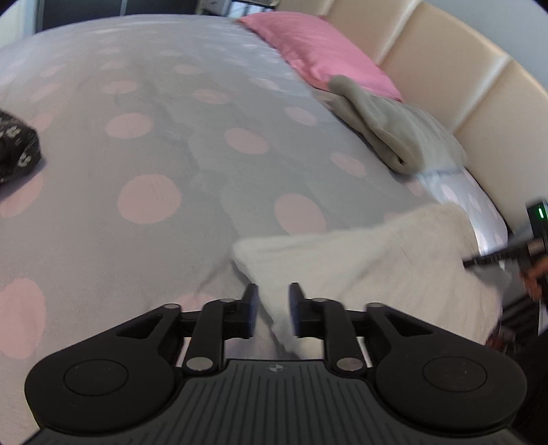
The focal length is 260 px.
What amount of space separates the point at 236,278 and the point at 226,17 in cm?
156.7

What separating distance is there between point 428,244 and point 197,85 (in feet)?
1.665

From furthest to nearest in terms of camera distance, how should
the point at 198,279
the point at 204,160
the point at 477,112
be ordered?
1. the point at 477,112
2. the point at 204,160
3. the point at 198,279

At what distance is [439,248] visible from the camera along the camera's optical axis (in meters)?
0.339

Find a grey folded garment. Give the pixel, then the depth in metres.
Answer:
(387, 134), 0.458 metres

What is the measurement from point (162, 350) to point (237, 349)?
0.140 meters

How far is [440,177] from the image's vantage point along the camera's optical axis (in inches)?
23.40

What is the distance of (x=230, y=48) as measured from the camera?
0.677 m

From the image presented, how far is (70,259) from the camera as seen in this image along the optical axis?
0.178m

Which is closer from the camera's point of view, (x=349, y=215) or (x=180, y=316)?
(x=180, y=316)

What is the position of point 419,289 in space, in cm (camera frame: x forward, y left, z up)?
(27.2, -17.6, -7.4)

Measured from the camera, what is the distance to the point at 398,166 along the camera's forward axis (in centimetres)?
44.4

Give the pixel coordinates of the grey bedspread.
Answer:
(154, 154)

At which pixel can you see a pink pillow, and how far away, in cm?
(315, 51), 70.6 cm

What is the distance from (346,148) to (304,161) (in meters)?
0.132

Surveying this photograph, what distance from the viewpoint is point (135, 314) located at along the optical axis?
17.9 centimetres

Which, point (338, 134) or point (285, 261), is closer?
point (285, 261)

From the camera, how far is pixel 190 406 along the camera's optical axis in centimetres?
4.3

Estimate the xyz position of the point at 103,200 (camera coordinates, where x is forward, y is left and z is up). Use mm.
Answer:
(226, 185, 30)

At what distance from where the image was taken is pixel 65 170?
22.5 centimetres

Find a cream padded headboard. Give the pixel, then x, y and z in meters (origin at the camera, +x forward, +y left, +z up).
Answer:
(445, 68), at (0.704, -0.683, 0.646)
